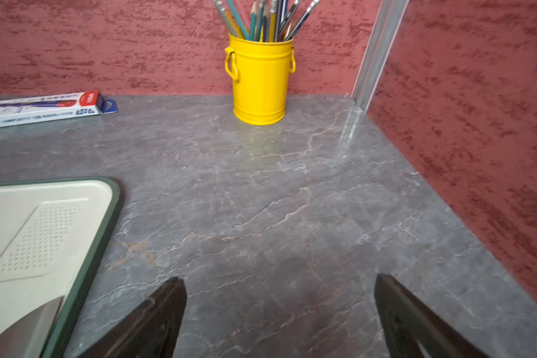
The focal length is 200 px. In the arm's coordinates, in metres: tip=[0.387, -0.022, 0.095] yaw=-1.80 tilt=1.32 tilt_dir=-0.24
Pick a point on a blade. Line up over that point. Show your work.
Blade: pixel (37, 324)
Where the gripper would land: (272, 340)
Gap right in the picture ≈ -0.167 m
Gap up in the picture ≈ 0.003 m
Picture right, in the arm's axes = (cos(yaw), sin(yaw)) = (cos(-1.80), sin(-1.80)) = (-0.227, -0.974)
Picture up, in the arm's axes = (-sin(yaw), cos(yaw)) = (0.974, -0.227)
Move = gap right × picture right + gap up × picture up = -0.167 × (-0.227, -0.974) + 0.003 × (0.974, -0.227) = (0.041, 0.162) m
New position = tip + move = (0.387, -0.022) + (0.041, 0.162) = (0.428, 0.140) m
Distance to move = √(0.041² + 0.162²) = 0.167 m
Lined up already (within 0.02 m)? 0.167 ≥ 0.02, so no
